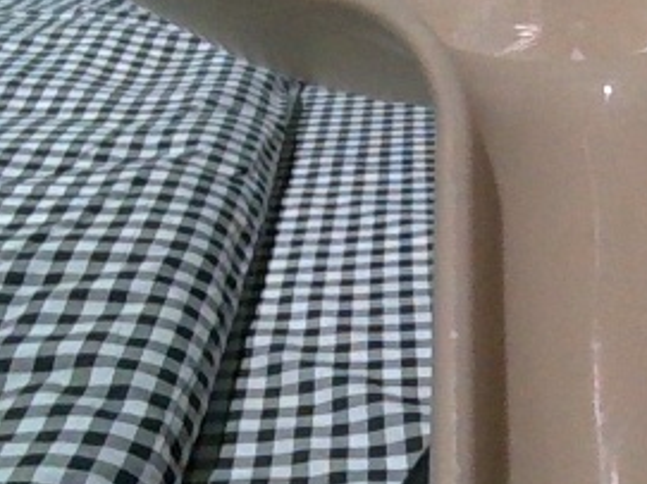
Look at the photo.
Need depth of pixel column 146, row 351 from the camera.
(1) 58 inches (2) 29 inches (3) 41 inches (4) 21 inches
4

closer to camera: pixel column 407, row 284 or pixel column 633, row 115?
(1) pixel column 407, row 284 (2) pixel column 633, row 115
2

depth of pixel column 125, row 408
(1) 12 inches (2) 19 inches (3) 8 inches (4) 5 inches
2

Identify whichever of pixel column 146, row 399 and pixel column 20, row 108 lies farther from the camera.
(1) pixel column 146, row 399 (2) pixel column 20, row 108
2

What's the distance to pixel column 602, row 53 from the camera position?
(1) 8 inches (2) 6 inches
2

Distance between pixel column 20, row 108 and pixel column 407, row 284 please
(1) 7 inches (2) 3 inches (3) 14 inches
3

